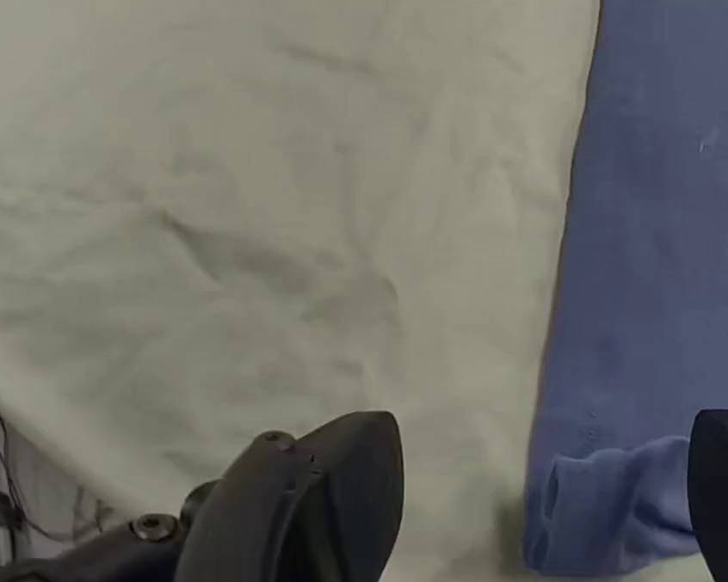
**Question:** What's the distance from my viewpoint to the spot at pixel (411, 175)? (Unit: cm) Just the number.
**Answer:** 18.4

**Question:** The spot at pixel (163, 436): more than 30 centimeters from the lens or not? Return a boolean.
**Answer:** False

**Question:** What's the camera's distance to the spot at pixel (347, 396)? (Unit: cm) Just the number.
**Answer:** 15.4

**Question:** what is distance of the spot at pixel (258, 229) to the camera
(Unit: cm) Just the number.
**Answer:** 18.4

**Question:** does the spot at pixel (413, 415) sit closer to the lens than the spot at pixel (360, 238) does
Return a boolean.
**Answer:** True

